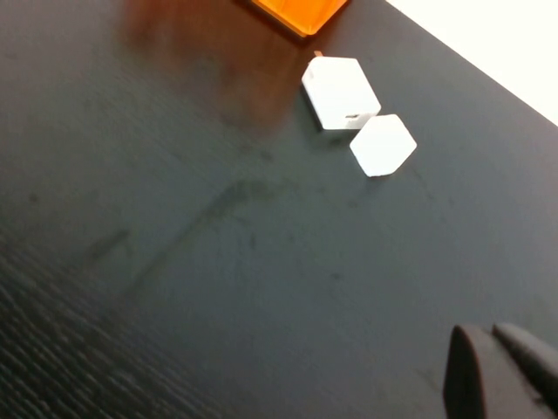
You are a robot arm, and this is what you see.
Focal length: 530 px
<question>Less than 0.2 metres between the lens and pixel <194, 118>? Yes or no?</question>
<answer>No.</answer>
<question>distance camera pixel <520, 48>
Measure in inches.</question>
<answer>About 22.1 inches.</answer>
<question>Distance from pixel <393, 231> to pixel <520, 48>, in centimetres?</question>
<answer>30.2 centimetres</answer>
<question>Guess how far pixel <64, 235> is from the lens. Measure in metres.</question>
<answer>Close to 0.298 metres.</answer>
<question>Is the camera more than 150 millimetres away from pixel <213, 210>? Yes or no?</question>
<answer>Yes.</answer>
